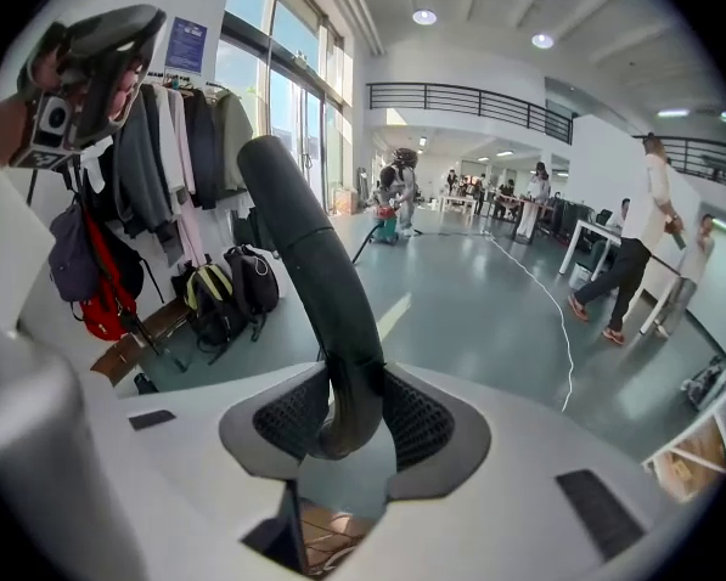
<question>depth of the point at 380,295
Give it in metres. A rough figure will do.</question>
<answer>In this image, the depth of the point at 380,295 is roughly 1.36 metres.</answer>
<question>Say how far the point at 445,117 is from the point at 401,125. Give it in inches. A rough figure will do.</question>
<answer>distance from the point at 445,117 to the point at 401,125 is roughly 49 inches</answer>
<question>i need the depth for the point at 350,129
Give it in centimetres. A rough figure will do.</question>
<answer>From the lens, the point at 350,129 is about 332 centimetres away.</answer>
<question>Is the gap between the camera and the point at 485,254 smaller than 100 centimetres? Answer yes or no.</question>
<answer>No</answer>
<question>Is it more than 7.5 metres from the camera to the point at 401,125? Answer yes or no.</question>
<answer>No</answer>
